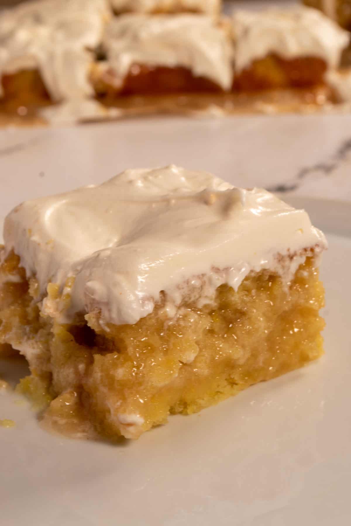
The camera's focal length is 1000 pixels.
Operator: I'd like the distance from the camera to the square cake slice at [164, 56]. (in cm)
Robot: The camera is 49 cm from the square cake slice at [164, 56].
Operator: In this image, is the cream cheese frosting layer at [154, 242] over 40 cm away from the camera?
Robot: Nope
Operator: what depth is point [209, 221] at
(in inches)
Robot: 10 in or so.
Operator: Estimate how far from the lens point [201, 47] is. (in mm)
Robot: Maybe 485 mm.
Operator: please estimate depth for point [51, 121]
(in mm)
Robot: 478 mm from the camera.
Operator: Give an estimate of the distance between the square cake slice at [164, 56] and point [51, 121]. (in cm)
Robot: Looks like 6 cm.
